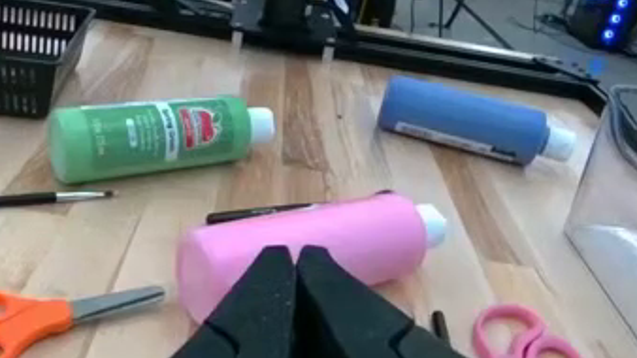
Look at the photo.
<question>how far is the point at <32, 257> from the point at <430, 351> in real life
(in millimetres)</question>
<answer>300mm</answer>
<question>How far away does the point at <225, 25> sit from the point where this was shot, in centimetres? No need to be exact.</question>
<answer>71cm</answer>
